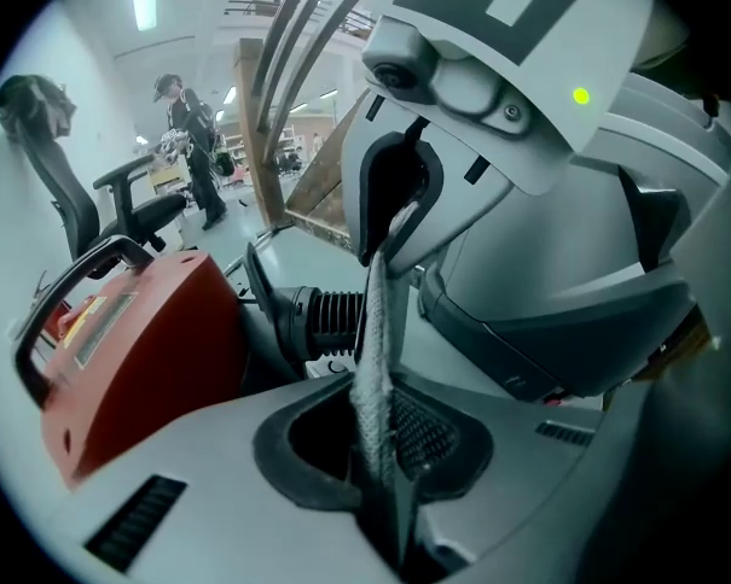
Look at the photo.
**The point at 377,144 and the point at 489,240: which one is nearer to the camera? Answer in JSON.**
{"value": "point at 377,144"}

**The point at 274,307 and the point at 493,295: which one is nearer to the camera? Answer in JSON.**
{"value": "point at 274,307"}

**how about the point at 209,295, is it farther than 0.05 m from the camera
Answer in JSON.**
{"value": true}

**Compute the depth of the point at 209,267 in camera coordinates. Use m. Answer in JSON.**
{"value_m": 0.097}

